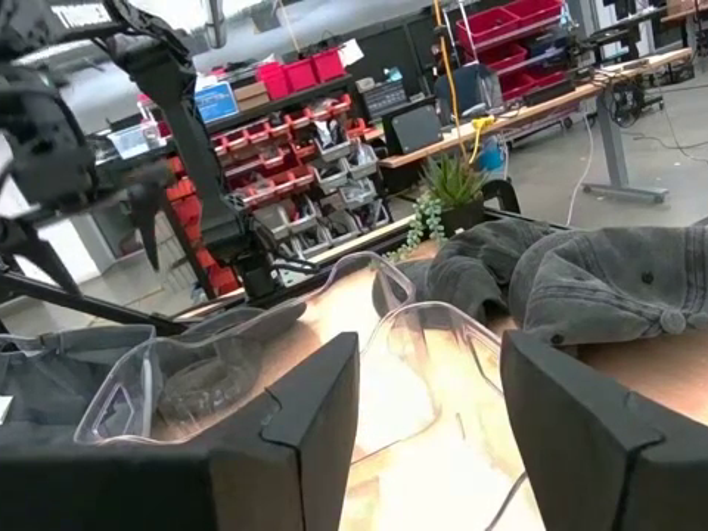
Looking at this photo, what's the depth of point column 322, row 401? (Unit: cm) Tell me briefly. Depth: 7 centimeters.
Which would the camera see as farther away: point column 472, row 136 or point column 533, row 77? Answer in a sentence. It would be point column 533, row 77.
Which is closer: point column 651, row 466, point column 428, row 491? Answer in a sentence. Point column 651, row 466 is closer.
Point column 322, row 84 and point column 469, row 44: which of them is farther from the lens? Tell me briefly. Farther: point column 469, row 44
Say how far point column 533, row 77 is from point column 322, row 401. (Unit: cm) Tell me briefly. Close to 662 centimeters.
